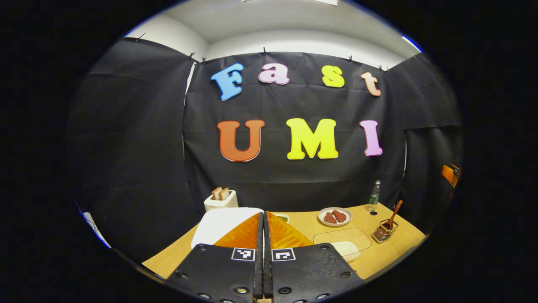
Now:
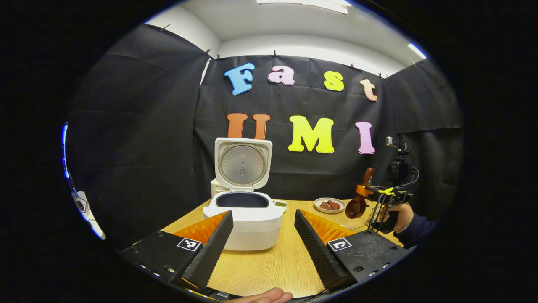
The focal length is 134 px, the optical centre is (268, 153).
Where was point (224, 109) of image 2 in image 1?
[213, 117]
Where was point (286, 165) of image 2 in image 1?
[286, 174]
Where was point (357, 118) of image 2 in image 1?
[362, 117]
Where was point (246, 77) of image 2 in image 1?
[235, 79]
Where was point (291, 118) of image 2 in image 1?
[289, 122]
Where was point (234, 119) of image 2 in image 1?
[225, 128]
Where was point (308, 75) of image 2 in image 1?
[304, 72]
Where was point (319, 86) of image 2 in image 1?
[316, 83]
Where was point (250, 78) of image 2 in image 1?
[239, 80]
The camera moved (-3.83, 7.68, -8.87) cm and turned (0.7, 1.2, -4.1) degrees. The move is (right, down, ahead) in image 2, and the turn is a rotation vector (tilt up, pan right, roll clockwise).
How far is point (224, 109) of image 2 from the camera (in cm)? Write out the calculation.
Same point in image 1: (213, 117)
Lens distortion: too large to triangulate
Depth: about 90.9 cm
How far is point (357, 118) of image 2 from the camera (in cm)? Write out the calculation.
Same point in image 1: (362, 117)
Lens distortion: too large to triangulate
Depth: about 84.4 cm
